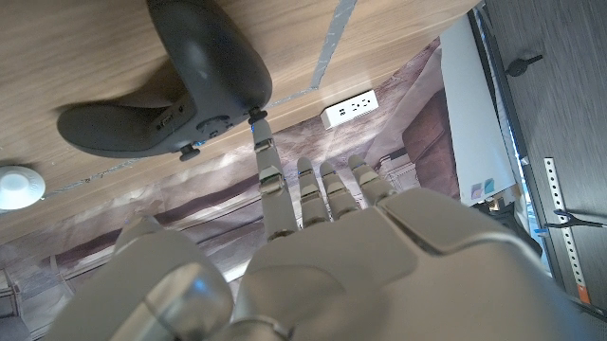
In this image, the depth of the point at (418,125) is roughly 25.3 inches.
The depth of the point at (114,23) is 4.1 inches.
The segment joining the point at (114,23) and the point at (418,125) has a length of 27.9 inches.
